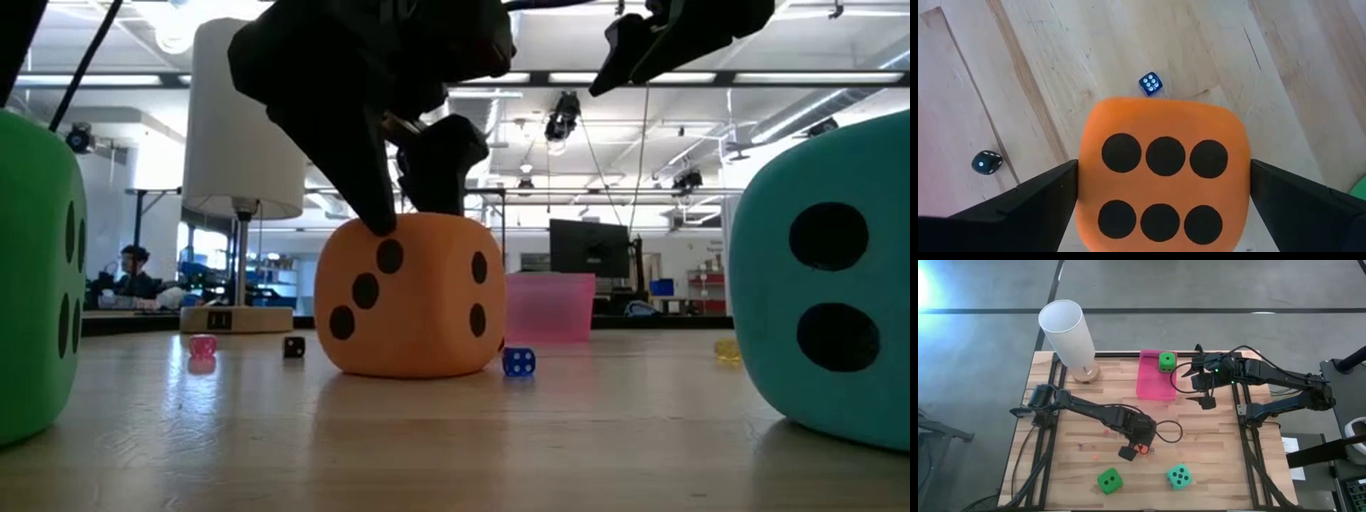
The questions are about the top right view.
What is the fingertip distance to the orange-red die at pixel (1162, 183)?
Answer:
1.3 centimetres
